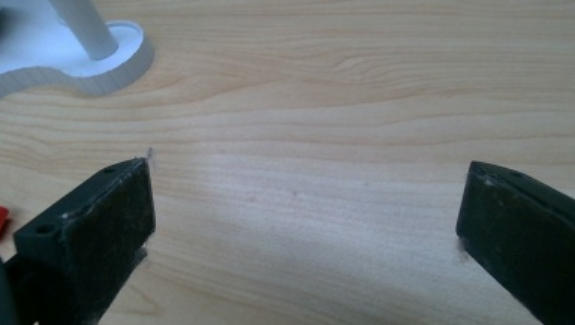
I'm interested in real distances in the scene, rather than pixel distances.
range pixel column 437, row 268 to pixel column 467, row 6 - 17.2 centimeters
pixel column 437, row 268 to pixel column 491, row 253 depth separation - 4.4 centimeters
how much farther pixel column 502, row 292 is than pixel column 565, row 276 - 5.6 centimeters
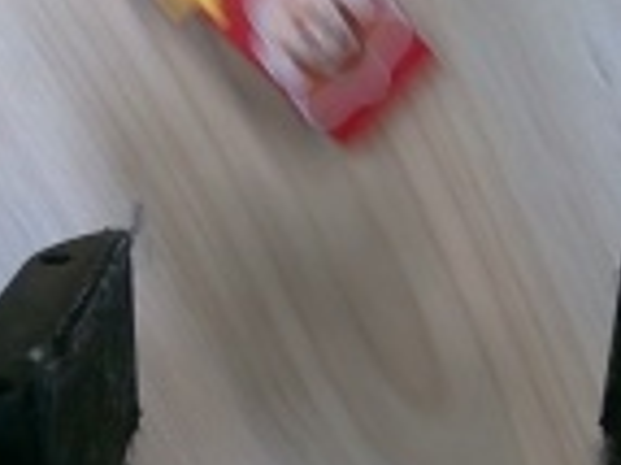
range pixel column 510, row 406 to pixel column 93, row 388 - 7.8 centimeters
